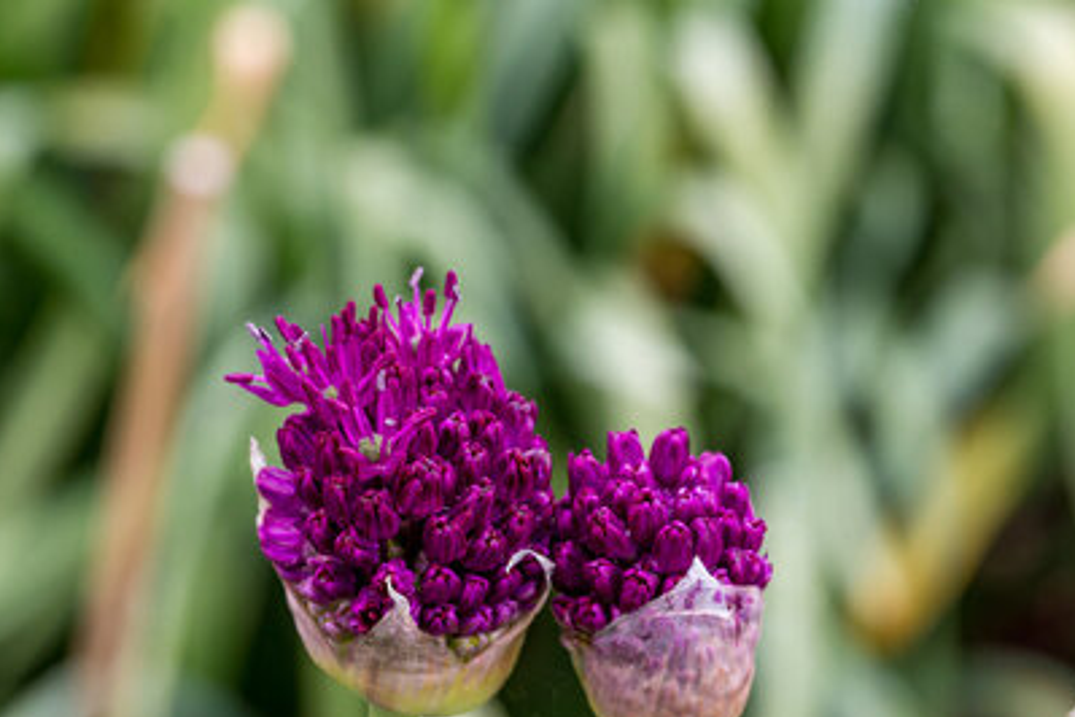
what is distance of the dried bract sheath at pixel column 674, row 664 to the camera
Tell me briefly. The depth is 0.402 m.
